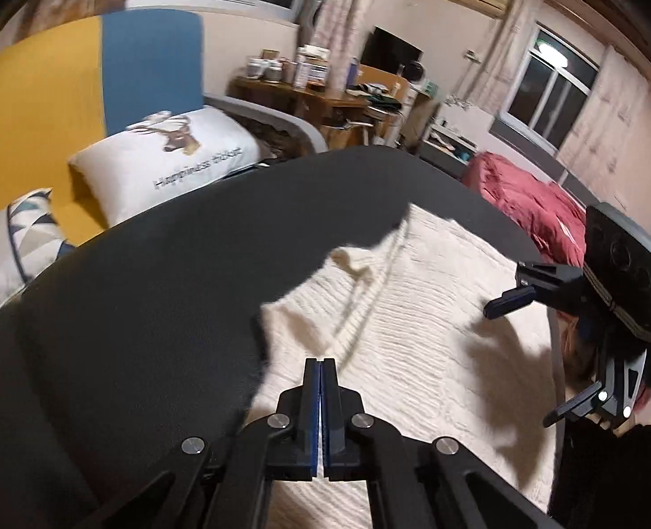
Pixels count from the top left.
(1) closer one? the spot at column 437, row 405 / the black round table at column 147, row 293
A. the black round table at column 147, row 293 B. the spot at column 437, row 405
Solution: B. the spot at column 437, row 405
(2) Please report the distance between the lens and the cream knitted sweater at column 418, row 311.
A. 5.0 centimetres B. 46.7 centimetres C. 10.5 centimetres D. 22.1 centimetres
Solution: D. 22.1 centimetres
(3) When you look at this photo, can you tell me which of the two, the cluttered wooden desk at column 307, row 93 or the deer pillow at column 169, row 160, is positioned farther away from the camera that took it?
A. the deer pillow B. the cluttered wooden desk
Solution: B. the cluttered wooden desk
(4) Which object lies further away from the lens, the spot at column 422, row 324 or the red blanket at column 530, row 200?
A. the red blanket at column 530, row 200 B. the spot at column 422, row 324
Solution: A. the red blanket at column 530, row 200
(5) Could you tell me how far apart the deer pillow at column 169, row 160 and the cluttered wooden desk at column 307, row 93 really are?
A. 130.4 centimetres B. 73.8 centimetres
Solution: B. 73.8 centimetres
